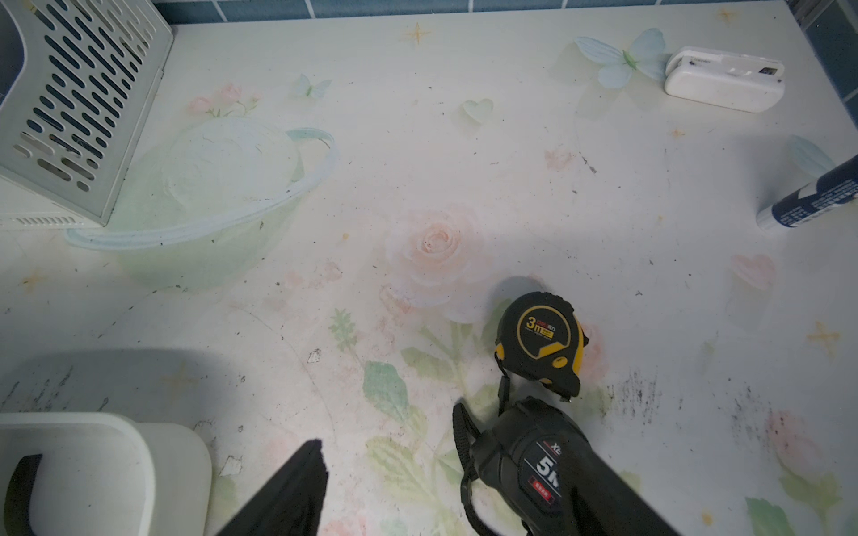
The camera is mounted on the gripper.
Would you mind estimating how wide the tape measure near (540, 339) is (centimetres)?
6

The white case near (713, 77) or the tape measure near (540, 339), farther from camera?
white case

